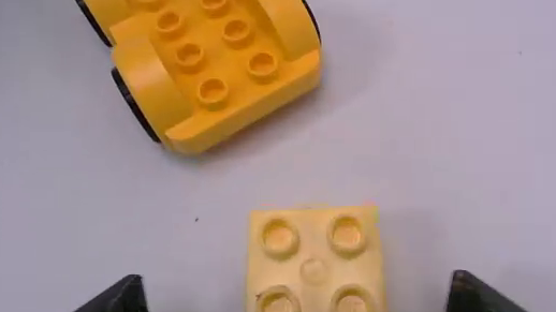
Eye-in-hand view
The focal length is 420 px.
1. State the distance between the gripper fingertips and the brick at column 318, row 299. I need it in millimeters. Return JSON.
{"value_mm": 6}
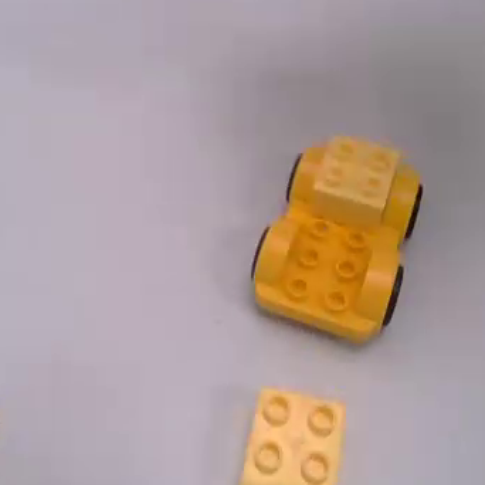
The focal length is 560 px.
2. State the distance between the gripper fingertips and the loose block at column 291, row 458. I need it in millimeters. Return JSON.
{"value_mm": 106}
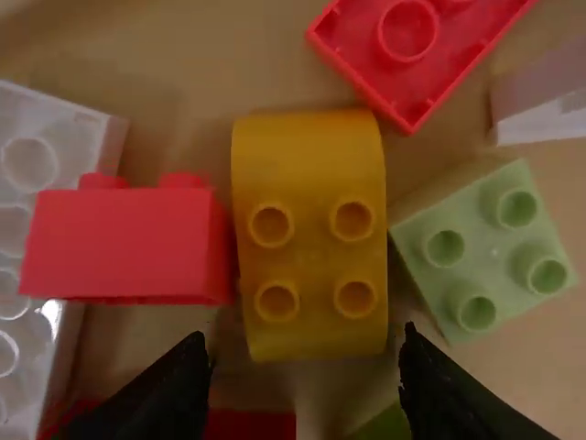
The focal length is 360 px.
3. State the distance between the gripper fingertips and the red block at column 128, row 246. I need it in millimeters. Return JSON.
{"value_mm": 53}
